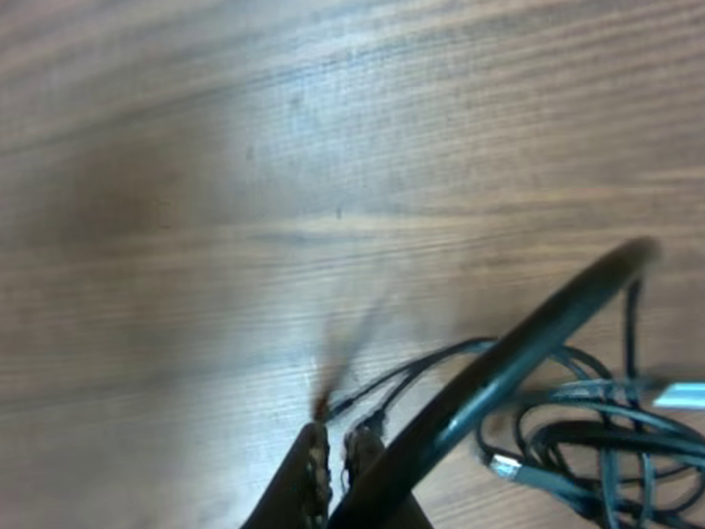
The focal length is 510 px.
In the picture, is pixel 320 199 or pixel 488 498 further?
pixel 488 498

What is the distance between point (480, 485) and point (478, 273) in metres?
0.147

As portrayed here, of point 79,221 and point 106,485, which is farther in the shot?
point 106,485

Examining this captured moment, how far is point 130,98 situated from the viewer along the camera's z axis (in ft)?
0.782

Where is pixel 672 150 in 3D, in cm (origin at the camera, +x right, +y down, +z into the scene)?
(19.2, -6.8, 30.6)

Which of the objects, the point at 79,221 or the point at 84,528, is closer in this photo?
the point at 79,221

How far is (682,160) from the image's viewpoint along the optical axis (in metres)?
0.309

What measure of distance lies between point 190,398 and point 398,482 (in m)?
0.237

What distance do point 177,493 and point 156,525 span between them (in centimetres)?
2.4

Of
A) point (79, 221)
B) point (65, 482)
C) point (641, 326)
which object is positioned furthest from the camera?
point (641, 326)

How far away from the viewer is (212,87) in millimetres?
245

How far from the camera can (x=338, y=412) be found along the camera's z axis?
11.91 inches

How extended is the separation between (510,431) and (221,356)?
186mm

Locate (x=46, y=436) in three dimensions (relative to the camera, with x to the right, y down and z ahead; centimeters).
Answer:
(-16.4, 9.2, 27.0)

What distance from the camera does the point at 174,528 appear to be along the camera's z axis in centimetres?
29.9

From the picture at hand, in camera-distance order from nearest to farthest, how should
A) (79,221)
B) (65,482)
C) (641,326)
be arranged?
(79,221)
(65,482)
(641,326)

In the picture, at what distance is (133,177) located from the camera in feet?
0.811

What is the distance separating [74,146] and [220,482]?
0.200 meters

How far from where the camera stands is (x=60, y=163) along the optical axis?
0.239m

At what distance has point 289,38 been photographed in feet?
0.809

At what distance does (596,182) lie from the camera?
0.301m

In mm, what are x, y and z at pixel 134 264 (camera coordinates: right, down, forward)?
(-110, 0, 257)

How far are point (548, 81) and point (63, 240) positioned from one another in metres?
0.264
